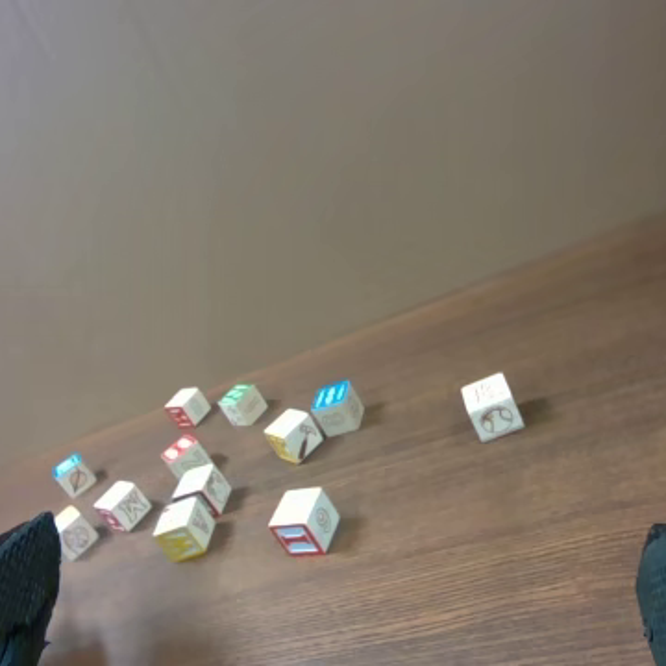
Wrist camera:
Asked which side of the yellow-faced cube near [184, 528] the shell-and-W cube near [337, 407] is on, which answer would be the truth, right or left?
Right.

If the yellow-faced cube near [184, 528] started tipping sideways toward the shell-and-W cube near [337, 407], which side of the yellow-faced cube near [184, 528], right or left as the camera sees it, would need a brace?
Right.

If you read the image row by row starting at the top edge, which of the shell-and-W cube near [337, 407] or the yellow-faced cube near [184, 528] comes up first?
The shell-and-W cube.

